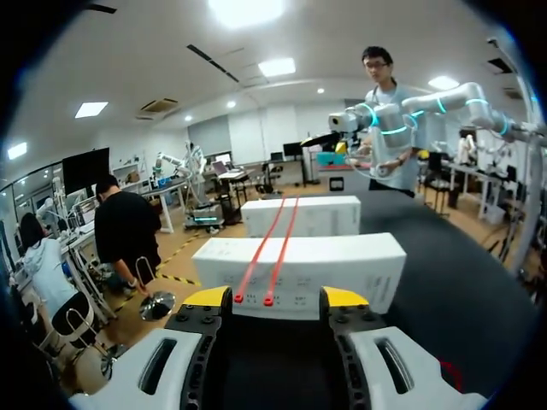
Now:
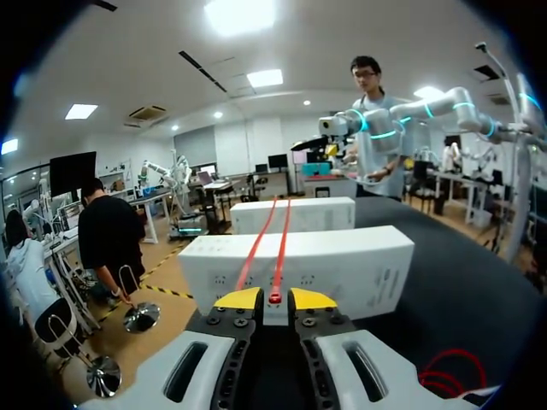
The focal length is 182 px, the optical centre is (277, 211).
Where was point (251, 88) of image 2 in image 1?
[264, 77]
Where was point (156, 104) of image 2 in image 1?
[168, 97]
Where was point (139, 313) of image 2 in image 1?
[155, 302]
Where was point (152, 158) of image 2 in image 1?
[166, 149]
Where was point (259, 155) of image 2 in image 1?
[274, 143]
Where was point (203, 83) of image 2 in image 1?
[214, 74]
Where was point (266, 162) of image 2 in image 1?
[281, 150]
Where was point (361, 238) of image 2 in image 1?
[355, 247]
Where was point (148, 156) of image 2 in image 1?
[162, 147]
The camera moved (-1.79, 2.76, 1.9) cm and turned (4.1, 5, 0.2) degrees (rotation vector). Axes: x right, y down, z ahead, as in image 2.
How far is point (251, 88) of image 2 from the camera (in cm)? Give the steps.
Match in image 1: (264, 77)
Lens distortion: too large to triangulate
Depth ≈ 303.8 cm
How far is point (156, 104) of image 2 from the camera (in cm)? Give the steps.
Match in image 1: (168, 97)
Lens distortion: too large to triangulate
Depth ≈ 253.9 cm
